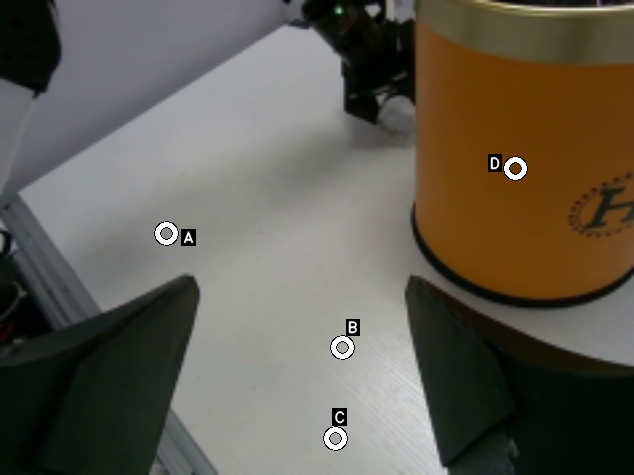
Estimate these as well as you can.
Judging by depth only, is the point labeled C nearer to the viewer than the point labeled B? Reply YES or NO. YES
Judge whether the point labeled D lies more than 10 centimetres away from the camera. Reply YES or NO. YES
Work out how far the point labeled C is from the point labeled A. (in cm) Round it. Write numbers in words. thirty-five centimetres
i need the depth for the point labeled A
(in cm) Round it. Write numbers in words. fifty-three centimetres
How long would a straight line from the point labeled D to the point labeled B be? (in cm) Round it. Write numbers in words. twenty-two centimetres
